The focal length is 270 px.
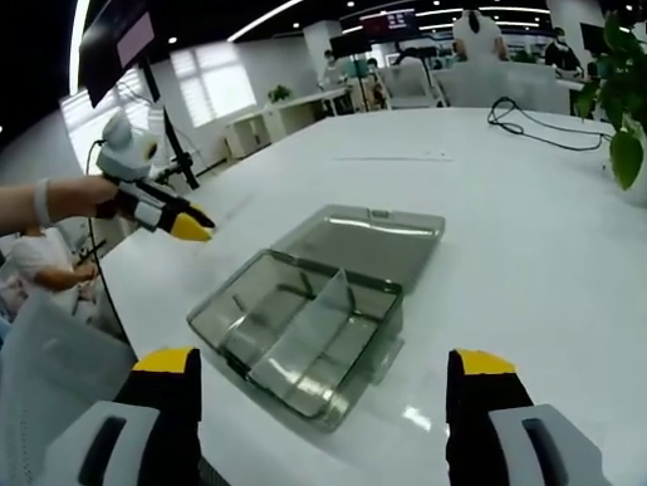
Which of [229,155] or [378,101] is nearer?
[378,101]

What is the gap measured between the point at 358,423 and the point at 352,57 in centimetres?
401.0

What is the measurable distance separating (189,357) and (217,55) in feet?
19.05

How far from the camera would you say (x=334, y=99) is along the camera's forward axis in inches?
142.60

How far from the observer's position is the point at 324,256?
27.4 centimetres

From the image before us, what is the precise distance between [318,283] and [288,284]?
50 mm

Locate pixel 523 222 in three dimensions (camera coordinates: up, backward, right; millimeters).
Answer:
(23, -262, 248)

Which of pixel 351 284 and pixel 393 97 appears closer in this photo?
pixel 351 284

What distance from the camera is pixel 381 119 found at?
0.91 meters

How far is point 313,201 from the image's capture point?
0.46 m

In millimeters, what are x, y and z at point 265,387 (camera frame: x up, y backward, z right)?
(-95, -154, -38)

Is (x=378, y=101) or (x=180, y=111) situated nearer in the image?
(x=378, y=101)

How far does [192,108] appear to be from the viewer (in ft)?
13.24

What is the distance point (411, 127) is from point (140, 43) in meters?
0.91

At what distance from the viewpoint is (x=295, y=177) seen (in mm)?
592

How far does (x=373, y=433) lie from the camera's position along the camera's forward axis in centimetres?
14.4

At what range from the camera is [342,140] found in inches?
30.93
